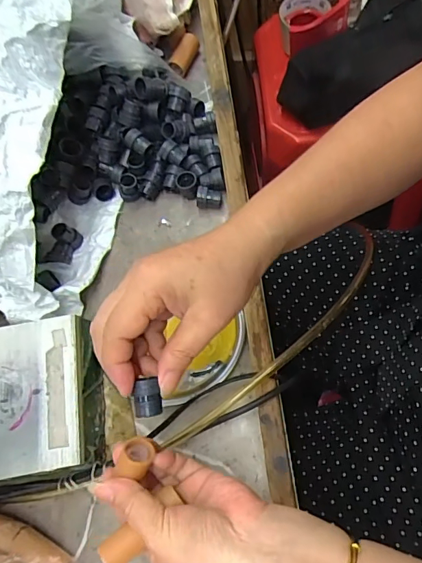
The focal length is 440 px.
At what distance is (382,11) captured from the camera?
1.878ft

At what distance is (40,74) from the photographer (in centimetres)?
38.9

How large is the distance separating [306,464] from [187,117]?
390 millimetres

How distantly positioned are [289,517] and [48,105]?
35.7cm

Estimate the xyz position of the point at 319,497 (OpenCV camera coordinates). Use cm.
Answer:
(11.3, 22.2, 42.5)

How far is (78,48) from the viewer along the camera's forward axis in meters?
0.466

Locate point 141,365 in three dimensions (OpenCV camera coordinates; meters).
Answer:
(-0.043, 0.057, 0.299)

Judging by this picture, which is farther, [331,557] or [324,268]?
[324,268]

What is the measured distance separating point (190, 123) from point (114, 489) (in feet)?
1.180

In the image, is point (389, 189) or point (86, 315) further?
point (86, 315)

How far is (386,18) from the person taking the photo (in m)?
0.573

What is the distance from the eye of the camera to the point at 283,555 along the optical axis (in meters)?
0.243

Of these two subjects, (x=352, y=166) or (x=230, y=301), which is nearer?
(x=230, y=301)

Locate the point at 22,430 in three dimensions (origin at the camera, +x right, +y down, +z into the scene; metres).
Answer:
(-0.141, 0.118, 0.364)

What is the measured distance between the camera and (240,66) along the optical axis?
0.990 m

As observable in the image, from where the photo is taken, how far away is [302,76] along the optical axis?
2.095 feet

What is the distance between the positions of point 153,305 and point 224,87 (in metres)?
0.319

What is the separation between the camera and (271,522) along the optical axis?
0.844ft

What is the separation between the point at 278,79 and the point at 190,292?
0.580 metres

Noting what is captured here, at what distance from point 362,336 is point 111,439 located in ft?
0.881

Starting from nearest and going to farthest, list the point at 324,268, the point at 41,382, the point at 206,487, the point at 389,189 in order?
the point at 206,487 < the point at 389,189 < the point at 41,382 < the point at 324,268

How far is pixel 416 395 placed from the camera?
1.126 feet

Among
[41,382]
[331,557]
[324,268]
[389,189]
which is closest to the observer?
[331,557]
